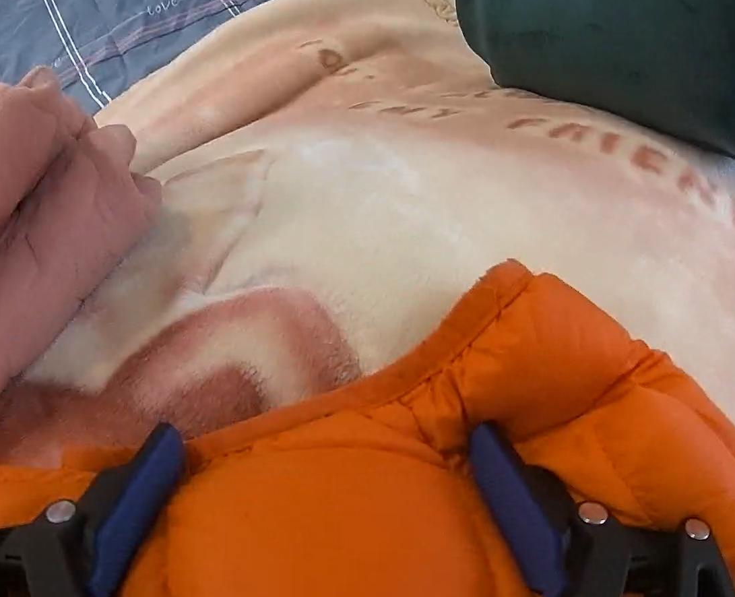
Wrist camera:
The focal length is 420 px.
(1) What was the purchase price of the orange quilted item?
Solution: The photograph cannot reveal its price.
(2) What's the depth of the blanket at column 457, row 215 in this frame in inches? Roughly is fine.
Solution: Roughly 6 in
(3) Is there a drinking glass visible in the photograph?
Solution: No, there is no drinking glass visible in the photograph.
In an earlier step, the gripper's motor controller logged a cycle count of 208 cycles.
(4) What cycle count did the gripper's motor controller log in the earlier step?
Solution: The motor controller logged a count of 208 cycles.
(5) how far away is the spot at column 583, row 222 from the camera in this shot
(in inches) Roughly is fine.
Solution: Roughly 6 in
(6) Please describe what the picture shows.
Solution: The picture shows a bright orange quilted item between two blue-padded gripper fingers, above a cream and reddish-brown patterned blanket, with a pink fabric item on the left, a dark green object at the upper right and a blue-grey printed fabric at the upper left.
